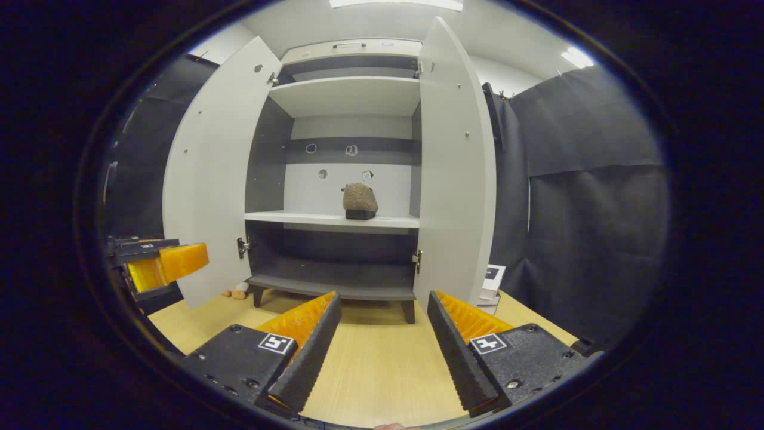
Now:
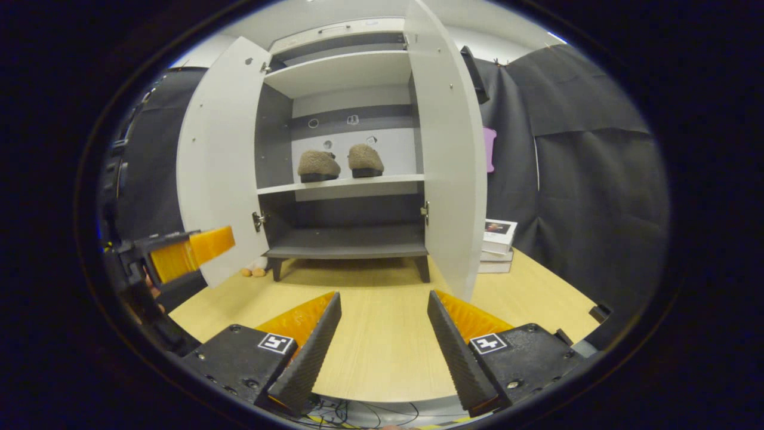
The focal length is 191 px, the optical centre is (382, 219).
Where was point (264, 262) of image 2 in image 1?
[244, 286]
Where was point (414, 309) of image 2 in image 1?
[398, 349]
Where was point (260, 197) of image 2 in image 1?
[247, 222]
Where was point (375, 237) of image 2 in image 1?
[362, 276]
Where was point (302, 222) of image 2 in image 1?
[287, 250]
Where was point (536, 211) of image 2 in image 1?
[524, 253]
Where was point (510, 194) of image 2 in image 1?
[499, 237]
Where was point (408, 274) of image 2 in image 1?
[393, 315]
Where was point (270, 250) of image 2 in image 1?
[252, 277]
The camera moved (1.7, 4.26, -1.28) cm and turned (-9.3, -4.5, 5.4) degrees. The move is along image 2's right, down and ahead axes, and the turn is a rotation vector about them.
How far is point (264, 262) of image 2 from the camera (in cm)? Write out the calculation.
Match in image 1: (244, 286)
Lens distortion: too large to triangulate
Depth ≈ 58.2 cm
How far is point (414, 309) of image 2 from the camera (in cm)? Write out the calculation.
Match in image 1: (398, 349)
Lens distortion: too large to triangulate
Depth ≈ 40.4 cm
